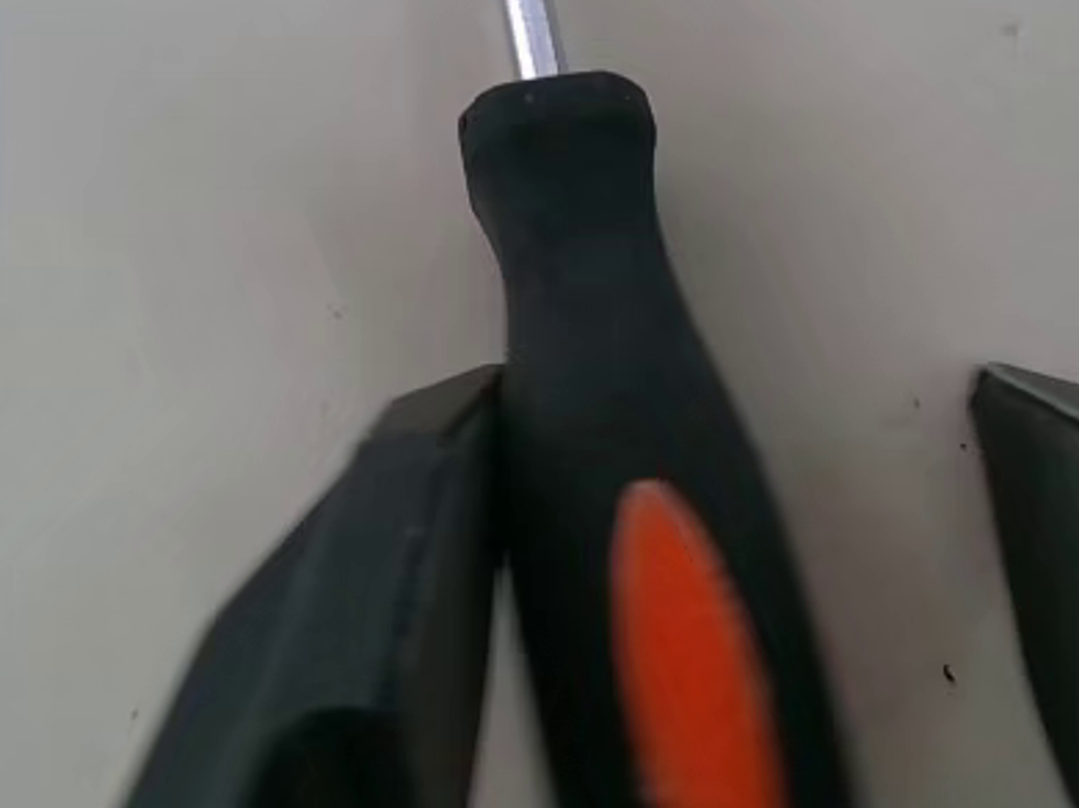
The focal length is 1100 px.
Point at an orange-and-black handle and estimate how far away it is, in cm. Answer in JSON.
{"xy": [702, 787], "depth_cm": 7.1}
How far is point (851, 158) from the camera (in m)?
0.11
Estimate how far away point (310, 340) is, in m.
0.10
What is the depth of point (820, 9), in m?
0.11
